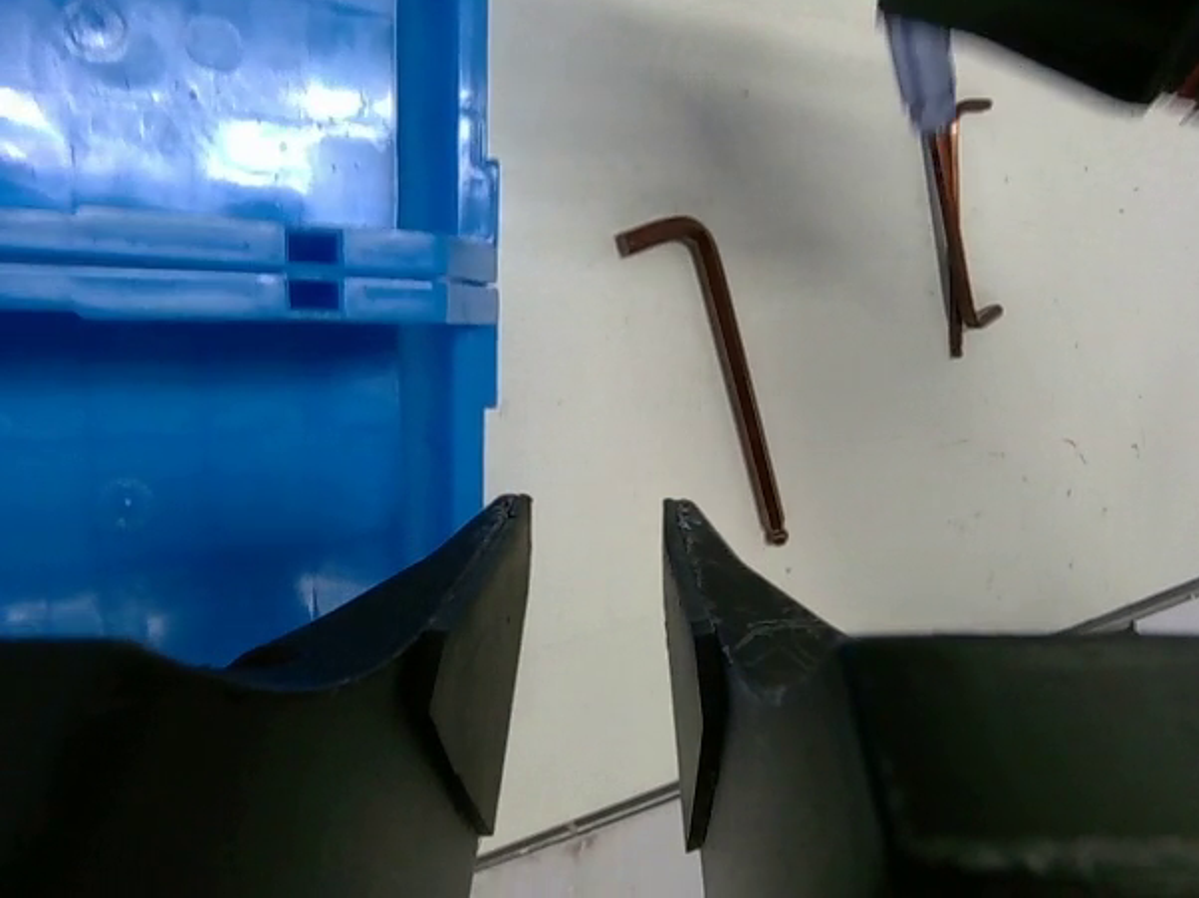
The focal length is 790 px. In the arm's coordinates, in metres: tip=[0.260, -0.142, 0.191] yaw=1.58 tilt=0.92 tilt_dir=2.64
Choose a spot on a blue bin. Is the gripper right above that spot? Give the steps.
Blue bin: pixel (249, 182)
Spot straight below the gripper: (366, 426)
Offset right in the picture ≈ -0.036 m
Offset up in the picture ≈ 0.087 m
Picture right, in the arm's axes = (cos(yaw), sin(yaw)) = (cos(1.58), sin(1.58)) = (-0.009, 1.000)
Picture up, in the arm's axes = (-sin(yaw), cos(yaw)) = (-1.000, -0.009)
Move = offset right × picture right + offset up × picture up = -0.036 × (-0.009, 1.000) + 0.087 × (-1.000, -0.009) = (-0.087, -0.037) m
Target = tip + move = (0.260, -0.142) + (-0.087, -0.037) = (0.173, -0.179) m
Length of the move = √((-0.087)² + (-0.037)²) = 0.095 m
Lined up (within 0.02 m)? 0.095 ≥ 0.02, so no
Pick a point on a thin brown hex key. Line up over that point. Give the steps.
Thin brown hex key: pixel (684, 231)
Spot straight below the gripper: (366, 426)
Offset right in the picture ≈ 0.143 m
Offset up in the picture ≈ 0.081 m
Picture right, in the arm's axes = (cos(yaw), sin(yaw)) = (cos(1.58), sin(1.58)) = (-0.009, 1.000)
Picture up, in the arm's axes = (-sin(yaw), cos(yaw)) = (-1.000, -0.009)
Move = offset right × picture right + offset up × picture up = 0.143 × (-0.009, 1.000) + 0.081 × (-1.000, -0.009) = (-0.082, 0.142) m
Target = tip + move = (0.260, -0.142) + (-0.082, 0.142) = (0.178, 0.000) m
Length of the move = √((-0.082)² + 0.142²) = 0.164 m
Lined up to begin with (within 0.02 m)? 0.164 ≥ 0.02, so no
